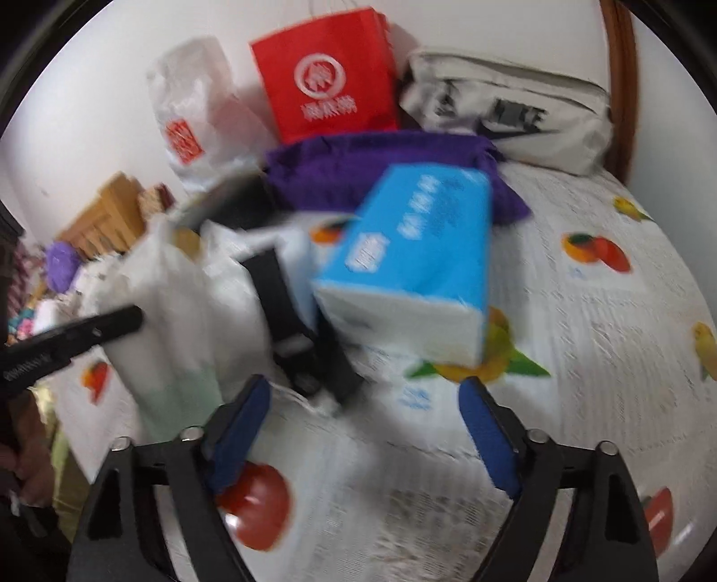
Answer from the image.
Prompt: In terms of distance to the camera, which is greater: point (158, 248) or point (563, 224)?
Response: point (563, 224)

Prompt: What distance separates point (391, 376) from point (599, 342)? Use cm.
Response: approximately 14.9 cm

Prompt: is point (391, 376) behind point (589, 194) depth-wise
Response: no

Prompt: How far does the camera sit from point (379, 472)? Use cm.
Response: approximately 12.2 cm

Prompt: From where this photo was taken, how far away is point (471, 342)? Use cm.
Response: approximately 13.3 cm

